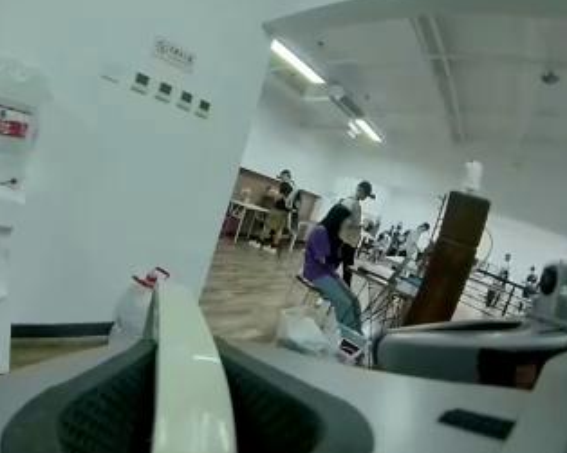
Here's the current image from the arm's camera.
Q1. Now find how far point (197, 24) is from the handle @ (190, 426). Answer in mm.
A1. Estimated: 1602 mm.

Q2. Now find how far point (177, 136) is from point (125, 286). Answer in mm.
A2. Estimated: 877 mm.

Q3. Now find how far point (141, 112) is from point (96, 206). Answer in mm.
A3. Estimated: 505 mm.

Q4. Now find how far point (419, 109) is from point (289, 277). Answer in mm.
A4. Estimated: 3742 mm.

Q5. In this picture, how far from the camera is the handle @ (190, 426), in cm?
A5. 6.7 cm or so.

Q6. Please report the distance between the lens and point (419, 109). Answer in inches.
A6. Depth: 188.9 in.

